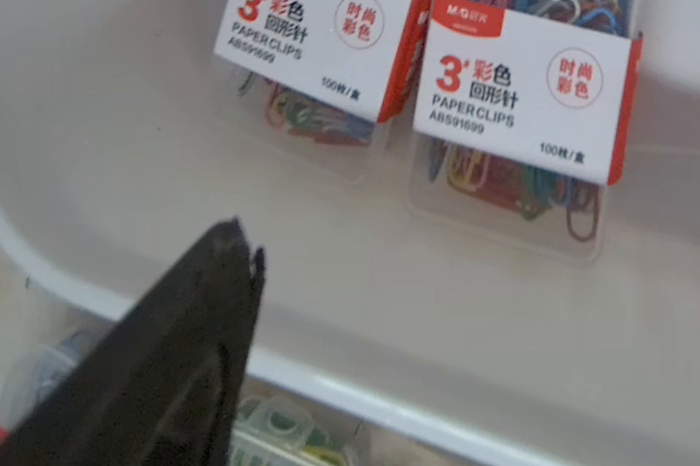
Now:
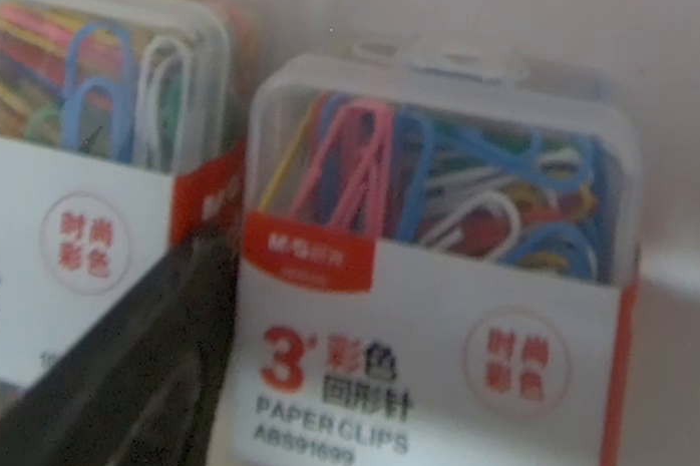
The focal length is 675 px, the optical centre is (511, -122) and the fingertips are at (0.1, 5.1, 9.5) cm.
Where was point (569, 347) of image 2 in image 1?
[603, 70]
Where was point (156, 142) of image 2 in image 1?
out of view
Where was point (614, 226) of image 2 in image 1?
[626, 13]
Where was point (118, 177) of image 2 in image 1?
out of view
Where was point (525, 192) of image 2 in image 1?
out of view
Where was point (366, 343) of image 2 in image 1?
[495, 65]
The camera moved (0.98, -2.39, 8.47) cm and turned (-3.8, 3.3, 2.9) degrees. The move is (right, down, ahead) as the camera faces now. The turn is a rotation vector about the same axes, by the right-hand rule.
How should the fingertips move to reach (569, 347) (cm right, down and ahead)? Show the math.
Match in image 1: (603, 70)
Lens distortion: small
Corrected for the turn = (603, 70) rotated by (3.8, -3.3, -2.9) degrees = (571, 18)
Disparity in y = 18 - 347 = -329 px
Pixels from centre = 18 - (-122) = 140 px
Depth = (focal length × move down - pixels from centre × move ahead) / disparity = (675 × (-2.39) - 140 × 8.47) / (-329) = (-1613.25 - 1185.8) / (-329) = -2799.05 / (-329) = 8.5 cm
Right of the camera ≈ 0.7 cm
Down from the camera ≈ 5.5 cm
From the fingertips = (right, down, depth) - fingertips = (0.7, 5.5, 8.5) - (0.1, 5.1, 9.5) = (0.6, 0.4, -1.0) cm
Would closing now pinch that exact spot? yes
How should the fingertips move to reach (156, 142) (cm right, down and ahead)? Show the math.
Match in image 1: out of view, so can't triangulate
Depth ≈ 9.5 cm
Right of the camera ≈ -5.0 cm
Down from the camera ≈ 3.5 cm
From the fingertips = (right, down, depth) - fingertips = (-5.0, 3.5, 9.5) - (0.1, 5.1, 9.5) = (-5.1, -1.6, 0.0) cm
Would closing now pinch that exact spot? no
